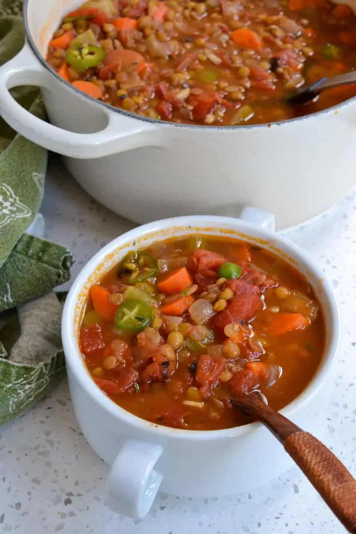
Taking depth into account, what's the distance between the diced tomato near column 238, row 311 and the diced carrot near column 287, row 323, in cm?
2.3 cm.
Taking depth into account, what's the distance between the spot at pixel column 148, row 307 and the spot at pixel column 158, row 378, in cm?
3.9 cm.
Taking depth into account, what's the distance between the spot at pixel column 8, row 212 and the spot at pixel column 332, row 131, in cm?
16.6 cm.
How much distance separates the camera from the diced carrot near column 287, row 323, in cm?
42.4 cm.
Please report the distance between the lens and the spot at pixel column 148, row 307. I need it in cm.
42.9 cm.
